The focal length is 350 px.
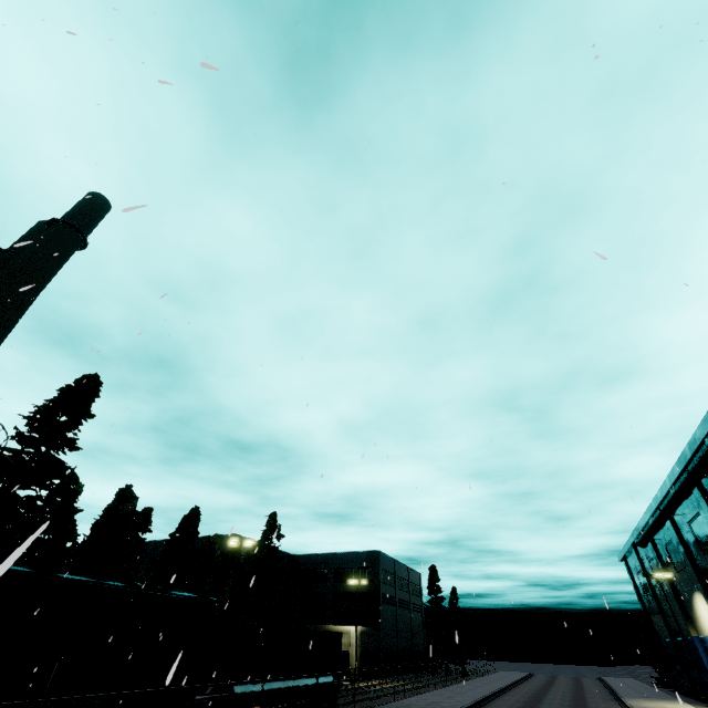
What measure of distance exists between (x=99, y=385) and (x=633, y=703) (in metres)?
53.1

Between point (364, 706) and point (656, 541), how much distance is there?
3801 cm

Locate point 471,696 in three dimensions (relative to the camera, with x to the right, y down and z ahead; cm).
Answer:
(1087, 3158, 3266)

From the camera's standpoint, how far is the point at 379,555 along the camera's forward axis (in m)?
56.8

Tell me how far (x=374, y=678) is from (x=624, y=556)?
136 ft

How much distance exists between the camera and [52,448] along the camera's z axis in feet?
70.5

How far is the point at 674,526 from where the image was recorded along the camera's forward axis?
113ft

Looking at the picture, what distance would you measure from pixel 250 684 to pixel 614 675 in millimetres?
89927

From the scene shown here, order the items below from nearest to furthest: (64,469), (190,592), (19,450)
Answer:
(190,592)
(19,450)
(64,469)

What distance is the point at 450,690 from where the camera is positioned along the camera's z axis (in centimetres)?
3612

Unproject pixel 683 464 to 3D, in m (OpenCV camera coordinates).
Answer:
(25.92, 8.67, 27.88)

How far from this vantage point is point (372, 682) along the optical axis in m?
40.9

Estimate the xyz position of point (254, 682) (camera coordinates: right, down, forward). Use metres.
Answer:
(-5.12, 16.97, 18.31)

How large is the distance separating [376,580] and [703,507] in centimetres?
4255

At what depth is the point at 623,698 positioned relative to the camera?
34.9 metres

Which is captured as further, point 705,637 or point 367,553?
point 367,553

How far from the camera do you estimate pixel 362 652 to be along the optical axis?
4519 centimetres

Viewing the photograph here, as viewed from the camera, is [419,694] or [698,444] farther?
[419,694]

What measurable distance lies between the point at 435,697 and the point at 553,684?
33.9m

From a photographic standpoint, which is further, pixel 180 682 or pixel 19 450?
pixel 19 450

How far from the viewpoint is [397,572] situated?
206 ft

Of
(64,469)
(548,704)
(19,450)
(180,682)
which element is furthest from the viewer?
(548,704)

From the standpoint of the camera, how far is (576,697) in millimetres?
37281
